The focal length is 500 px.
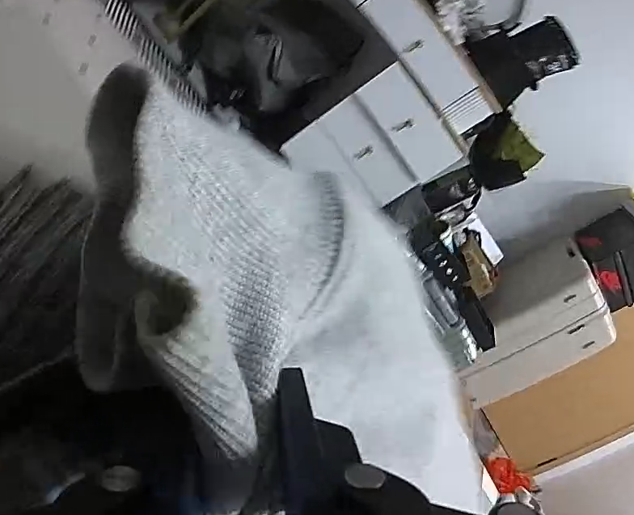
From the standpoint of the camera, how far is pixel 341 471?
76 mm

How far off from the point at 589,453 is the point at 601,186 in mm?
1264

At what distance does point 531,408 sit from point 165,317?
2287 millimetres

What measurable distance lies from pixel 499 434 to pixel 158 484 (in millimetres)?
2362

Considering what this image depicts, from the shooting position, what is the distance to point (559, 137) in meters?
1.609

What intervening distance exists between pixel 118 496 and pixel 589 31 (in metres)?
1.902

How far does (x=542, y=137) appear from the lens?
1.624m

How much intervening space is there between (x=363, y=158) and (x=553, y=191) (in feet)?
2.738

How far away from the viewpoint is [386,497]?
0.224ft

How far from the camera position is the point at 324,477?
0.075 m

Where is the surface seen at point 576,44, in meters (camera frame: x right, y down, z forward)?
(0.947, -0.738, 1.470)

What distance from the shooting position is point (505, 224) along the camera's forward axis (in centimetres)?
177.2

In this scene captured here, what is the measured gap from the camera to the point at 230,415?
0.271ft

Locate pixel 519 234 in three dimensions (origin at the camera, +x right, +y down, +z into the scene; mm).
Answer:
(772, -87, 1774)

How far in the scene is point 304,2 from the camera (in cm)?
126.9

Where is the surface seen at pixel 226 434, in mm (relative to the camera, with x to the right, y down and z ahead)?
(-15, 31, 82)

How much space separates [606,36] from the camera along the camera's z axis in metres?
1.429

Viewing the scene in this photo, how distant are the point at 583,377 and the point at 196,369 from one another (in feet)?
7.378
